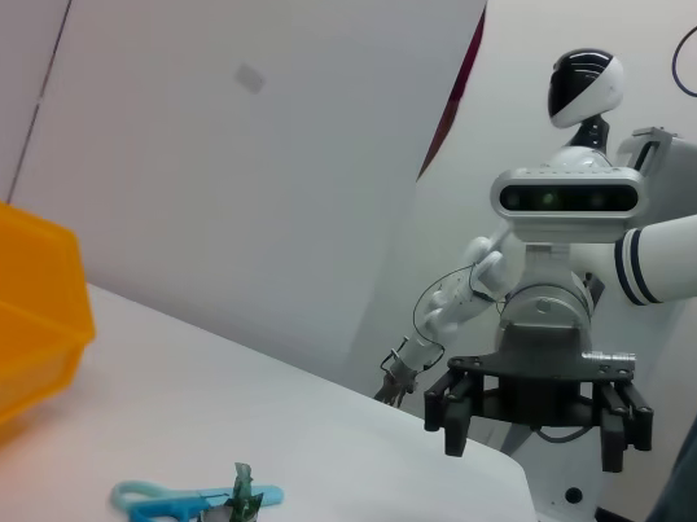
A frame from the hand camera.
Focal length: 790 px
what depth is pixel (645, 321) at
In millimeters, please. Somewhere near 1877 millimeters.
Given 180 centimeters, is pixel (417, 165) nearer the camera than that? Yes
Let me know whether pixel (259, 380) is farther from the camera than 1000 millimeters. No
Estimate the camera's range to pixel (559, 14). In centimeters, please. About 231.2 centimeters from the camera.
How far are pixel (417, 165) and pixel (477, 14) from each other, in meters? It comes to 0.157 meters.
